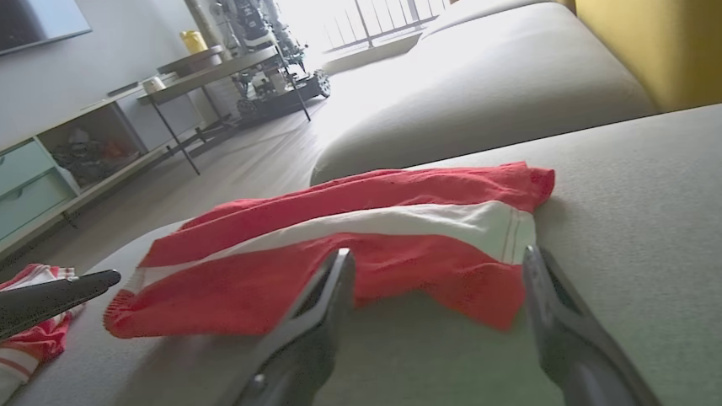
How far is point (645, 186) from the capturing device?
25.9cm

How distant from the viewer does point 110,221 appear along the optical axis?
88.38 inches

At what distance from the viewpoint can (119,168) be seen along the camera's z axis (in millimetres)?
2537

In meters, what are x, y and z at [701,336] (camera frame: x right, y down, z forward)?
(0.149, 0.060, 0.162)

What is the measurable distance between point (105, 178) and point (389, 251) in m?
2.571

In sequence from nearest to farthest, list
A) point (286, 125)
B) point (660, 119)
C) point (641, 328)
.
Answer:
point (641, 328), point (660, 119), point (286, 125)

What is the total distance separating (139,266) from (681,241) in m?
0.361

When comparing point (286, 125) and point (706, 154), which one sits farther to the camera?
point (286, 125)

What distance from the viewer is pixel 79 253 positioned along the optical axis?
2012 millimetres

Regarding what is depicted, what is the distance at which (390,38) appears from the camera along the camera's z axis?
367.0 centimetres

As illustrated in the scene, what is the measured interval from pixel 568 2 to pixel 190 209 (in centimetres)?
170.6

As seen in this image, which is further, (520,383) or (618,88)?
(618,88)

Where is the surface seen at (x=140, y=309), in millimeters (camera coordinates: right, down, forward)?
(-143, 70, 302)

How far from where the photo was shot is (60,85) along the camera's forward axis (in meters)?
2.604

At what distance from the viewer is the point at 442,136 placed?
2.049ft

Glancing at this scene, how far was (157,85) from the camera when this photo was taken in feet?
7.613

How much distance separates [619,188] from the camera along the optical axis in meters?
0.269

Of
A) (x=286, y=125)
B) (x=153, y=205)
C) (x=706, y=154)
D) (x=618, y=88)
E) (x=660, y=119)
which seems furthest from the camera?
(x=286, y=125)

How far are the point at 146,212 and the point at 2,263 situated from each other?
67.4 cm

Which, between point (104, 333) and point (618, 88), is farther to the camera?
point (618, 88)

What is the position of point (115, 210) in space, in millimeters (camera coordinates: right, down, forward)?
(-1273, 35, 2413)

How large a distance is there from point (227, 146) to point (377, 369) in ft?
8.848

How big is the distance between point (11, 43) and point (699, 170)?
302.6 centimetres
